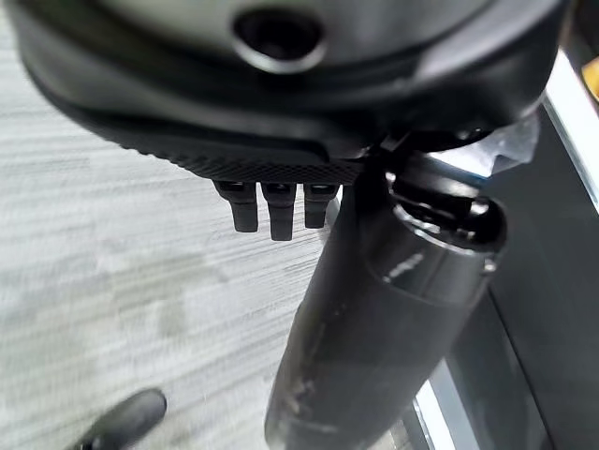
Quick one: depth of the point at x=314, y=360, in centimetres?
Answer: 10.0 centimetres
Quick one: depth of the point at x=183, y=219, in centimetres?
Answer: 60.9 centimetres
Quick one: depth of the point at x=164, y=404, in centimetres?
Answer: 51.1 centimetres
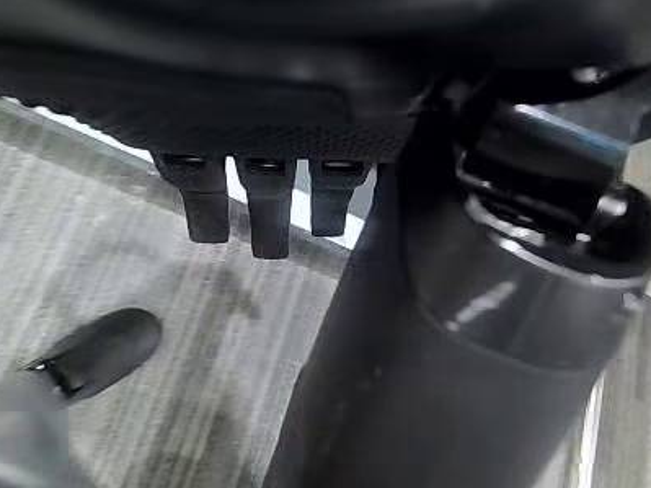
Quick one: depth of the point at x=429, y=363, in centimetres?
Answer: 8.3 centimetres
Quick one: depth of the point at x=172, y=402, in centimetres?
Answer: 60.7 centimetres
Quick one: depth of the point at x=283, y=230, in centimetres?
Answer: 18.5 centimetres
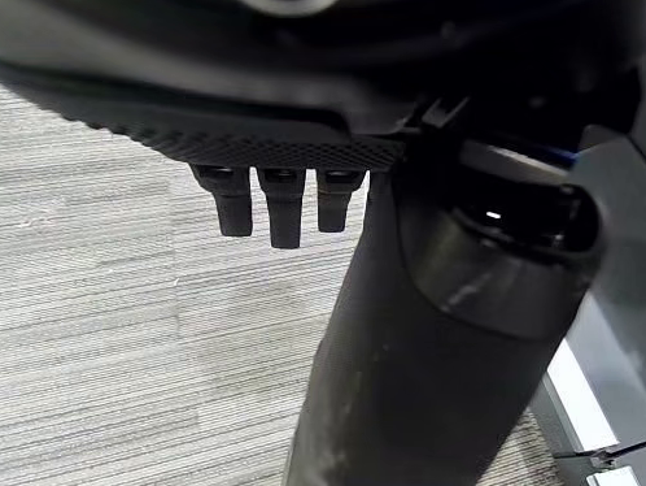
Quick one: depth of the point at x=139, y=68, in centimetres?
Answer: 5.7 centimetres
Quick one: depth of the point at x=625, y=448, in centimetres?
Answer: 41.7 centimetres
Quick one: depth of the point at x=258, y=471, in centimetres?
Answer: 51.8 centimetres
